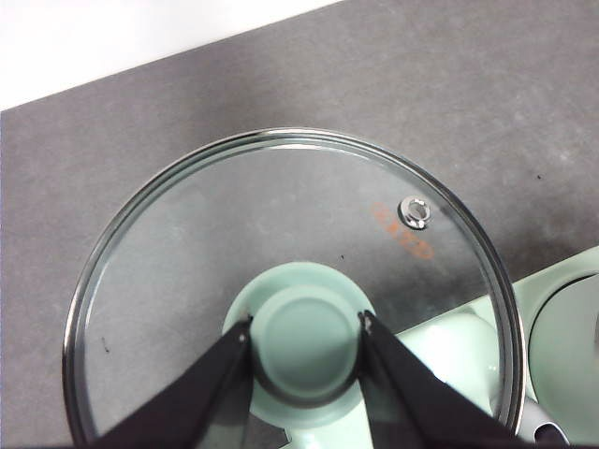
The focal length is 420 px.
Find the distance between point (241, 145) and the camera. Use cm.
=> 16.3
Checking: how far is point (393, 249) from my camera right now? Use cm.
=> 41.3
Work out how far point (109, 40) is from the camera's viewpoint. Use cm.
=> 45.7
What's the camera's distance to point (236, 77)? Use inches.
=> 18.8
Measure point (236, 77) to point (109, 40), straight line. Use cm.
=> 13.7
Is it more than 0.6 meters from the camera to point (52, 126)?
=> No
